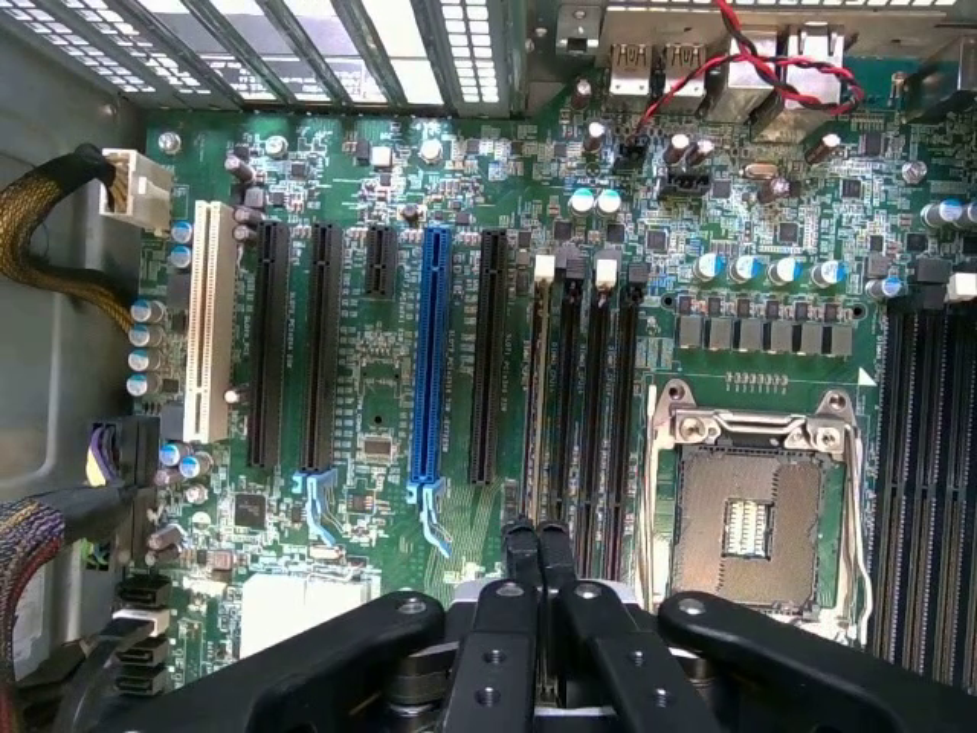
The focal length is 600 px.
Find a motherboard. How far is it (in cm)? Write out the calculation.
Position in the image: (422, 335)
Edge pixels: (131, 393), (885, 349)
Apparent span = √((885 − 131)² + (393 − 349)²) = 755 px
True span ≈ 27.1 cm
Depth = focal length × true span / apparent span = 600 × 27.1 / 755 = 21.5 cm
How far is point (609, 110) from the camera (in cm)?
21.3
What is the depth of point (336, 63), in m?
0.188
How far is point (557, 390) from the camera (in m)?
0.215
